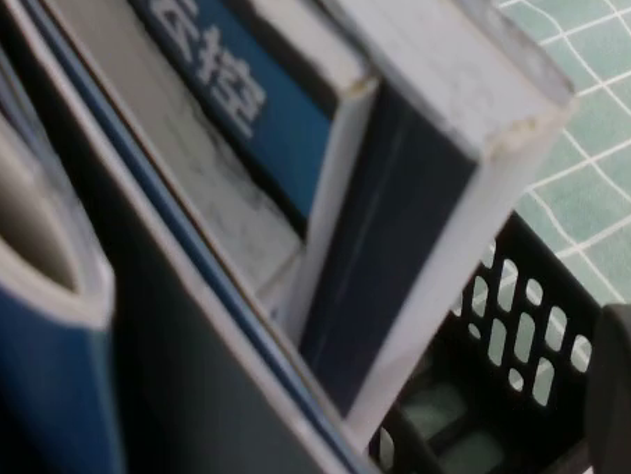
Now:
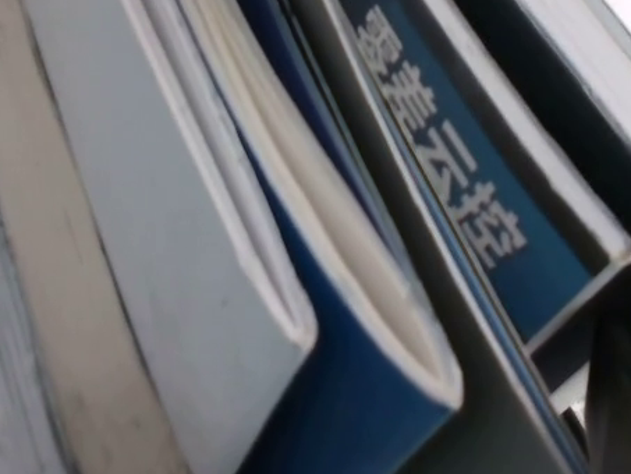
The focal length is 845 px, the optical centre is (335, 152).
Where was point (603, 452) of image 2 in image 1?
on the gripper
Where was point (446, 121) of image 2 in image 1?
out of view
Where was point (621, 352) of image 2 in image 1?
on the gripper
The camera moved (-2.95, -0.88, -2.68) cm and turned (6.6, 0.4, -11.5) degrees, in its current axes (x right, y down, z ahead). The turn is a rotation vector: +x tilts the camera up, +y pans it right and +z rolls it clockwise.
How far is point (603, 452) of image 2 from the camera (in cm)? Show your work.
Same point in image 1: it moves with the camera, so can't triangulate
Depth by eye ≈ 10.8 cm
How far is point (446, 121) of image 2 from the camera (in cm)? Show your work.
Same point in image 1: out of view, so can't triangulate
Depth by eye ≈ 11.4 cm
